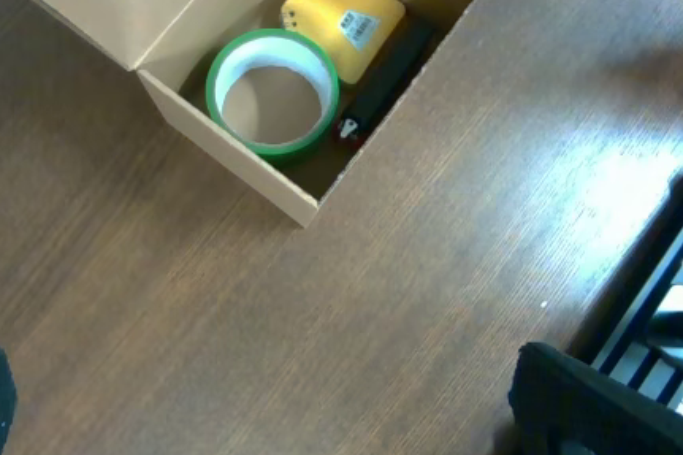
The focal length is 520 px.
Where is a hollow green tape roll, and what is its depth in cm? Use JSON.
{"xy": [270, 46], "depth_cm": 36.5}
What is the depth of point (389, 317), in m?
0.371
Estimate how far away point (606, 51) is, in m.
0.403
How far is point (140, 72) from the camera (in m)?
0.294
